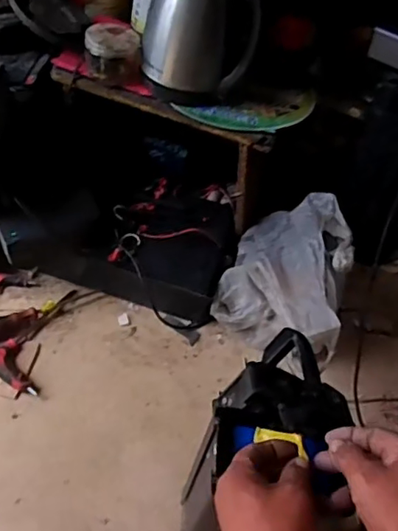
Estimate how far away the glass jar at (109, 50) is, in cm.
90.3
